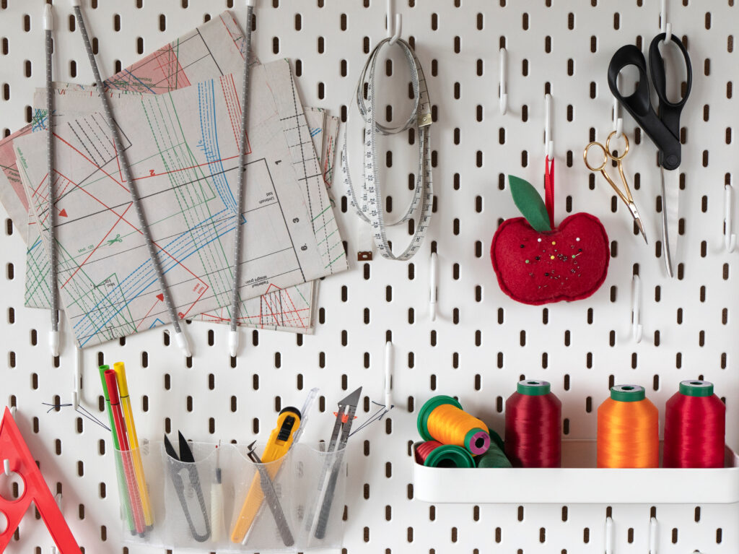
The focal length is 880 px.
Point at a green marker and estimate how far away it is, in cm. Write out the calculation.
Position in the image: (117, 457)
Endpoints: (100, 365), (131, 534)
Size in the image = √((131 − 100)² + (534 − 365)²) = 172 px
Real size ≈ 15.1 cm
Distance = focal length × real size ÷ size in the image = 880 × 15.1 ÷ 172 = 77.3 cm
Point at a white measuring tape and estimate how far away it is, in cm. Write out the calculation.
Position in the image: (370, 165)
Endpoints: (388, 38), (392, 258)
Size in the image = √((392 − 388)² + (258 − 38)²) = 220 px
Real size ≈ 19.4 cm
Distance = focal length × real size ÷ size in the image = 880 × 19.4 ÷ 220 = 77.6 cm
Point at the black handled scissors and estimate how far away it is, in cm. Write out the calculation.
Position in the image: (657, 121)
Endpoints: (652, 39), (670, 274)
Size in the image = √((670 − 652)² + (274 − 39)²) = 236 px
Real size ≈ 20.8 cm
Distance = focal length × real size ÷ size in the image = 880 × 20.8 ÷ 236 = 77.6 cm
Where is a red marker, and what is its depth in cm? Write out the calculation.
Position in the image: (124, 451)
Endpoints: (108, 369), (142, 534)
Size in the image = √((142 − 108)² + (534 − 369)²) = 168 px
Real size ≈ 14.9 cm
Distance = focal length × real size ÷ size in the image = 880 × 14.9 ÷ 168 = 78.0 cm
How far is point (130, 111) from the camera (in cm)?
78.6
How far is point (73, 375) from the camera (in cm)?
80.9
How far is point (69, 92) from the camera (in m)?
0.788
